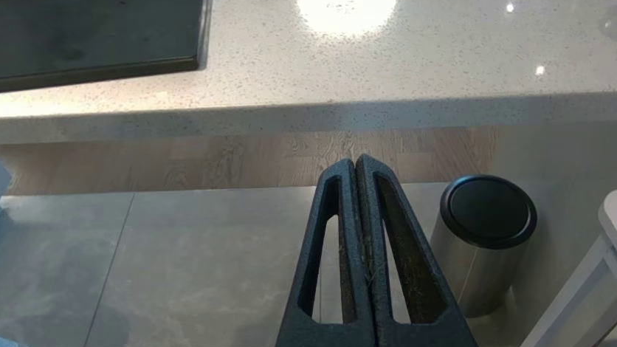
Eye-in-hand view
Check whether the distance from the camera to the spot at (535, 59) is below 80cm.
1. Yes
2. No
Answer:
1
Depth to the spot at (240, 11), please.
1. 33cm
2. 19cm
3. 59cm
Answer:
3
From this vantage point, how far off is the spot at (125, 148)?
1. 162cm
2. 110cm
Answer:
1
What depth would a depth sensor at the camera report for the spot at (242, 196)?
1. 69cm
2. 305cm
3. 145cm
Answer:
3
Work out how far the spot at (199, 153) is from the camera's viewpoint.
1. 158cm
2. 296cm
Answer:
1
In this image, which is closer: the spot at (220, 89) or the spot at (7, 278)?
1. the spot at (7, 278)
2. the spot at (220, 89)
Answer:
2
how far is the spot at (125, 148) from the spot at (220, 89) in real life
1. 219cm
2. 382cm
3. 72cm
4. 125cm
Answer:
4
